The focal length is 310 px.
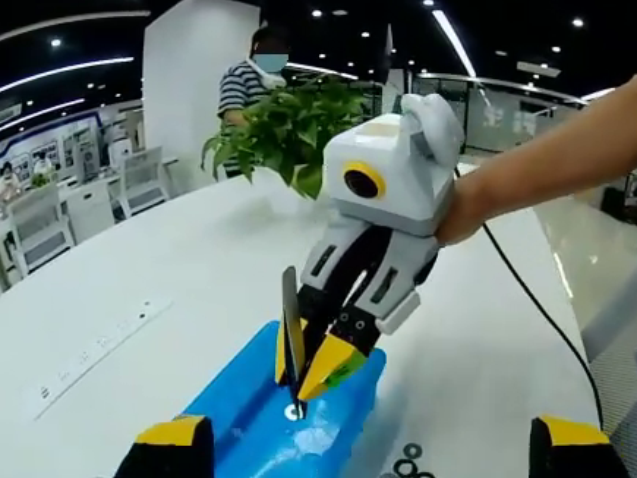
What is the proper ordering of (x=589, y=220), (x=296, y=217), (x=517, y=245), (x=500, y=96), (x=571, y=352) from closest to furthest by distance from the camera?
(x=571, y=352) → (x=517, y=245) → (x=296, y=217) → (x=589, y=220) → (x=500, y=96)

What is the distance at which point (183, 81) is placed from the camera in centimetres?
266.9

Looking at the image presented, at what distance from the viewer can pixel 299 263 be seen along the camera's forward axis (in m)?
0.529

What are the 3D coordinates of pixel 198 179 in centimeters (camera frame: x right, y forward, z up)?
(-118.5, 285.9, 60.2)

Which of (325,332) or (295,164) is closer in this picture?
(325,332)

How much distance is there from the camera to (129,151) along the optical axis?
2816mm

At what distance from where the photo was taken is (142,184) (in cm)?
246.4

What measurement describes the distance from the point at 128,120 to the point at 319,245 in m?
5.838

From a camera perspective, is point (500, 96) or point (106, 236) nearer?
point (106, 236)

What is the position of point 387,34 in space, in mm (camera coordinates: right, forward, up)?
(357, 1600, 1293)

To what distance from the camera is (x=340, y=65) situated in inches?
196.05

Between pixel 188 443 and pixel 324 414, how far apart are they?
0.197 metres

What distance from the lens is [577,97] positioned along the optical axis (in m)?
4.044

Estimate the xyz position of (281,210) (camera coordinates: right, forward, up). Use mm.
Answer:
(-97, 812, 76)

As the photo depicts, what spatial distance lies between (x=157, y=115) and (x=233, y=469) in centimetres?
359.3

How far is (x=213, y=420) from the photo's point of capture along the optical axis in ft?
0.716

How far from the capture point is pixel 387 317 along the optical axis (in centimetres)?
17.6

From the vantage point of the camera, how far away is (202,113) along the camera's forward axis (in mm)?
2775

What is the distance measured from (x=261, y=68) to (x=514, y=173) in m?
1.570

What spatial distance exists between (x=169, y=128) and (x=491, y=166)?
3.354m

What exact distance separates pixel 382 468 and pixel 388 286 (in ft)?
0.487

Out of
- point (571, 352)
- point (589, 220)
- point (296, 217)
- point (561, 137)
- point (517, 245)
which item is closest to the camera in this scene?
point (561, 137)

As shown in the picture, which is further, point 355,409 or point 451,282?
point 451,282
